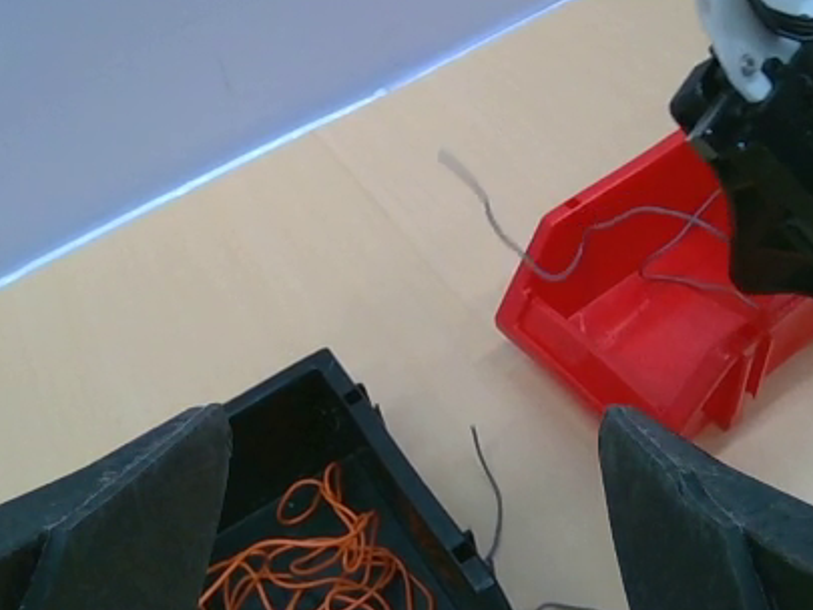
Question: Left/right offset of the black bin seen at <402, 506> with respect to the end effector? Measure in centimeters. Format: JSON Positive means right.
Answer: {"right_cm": -1.2}

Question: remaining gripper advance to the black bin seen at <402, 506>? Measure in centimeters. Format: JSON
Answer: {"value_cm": 7.4}

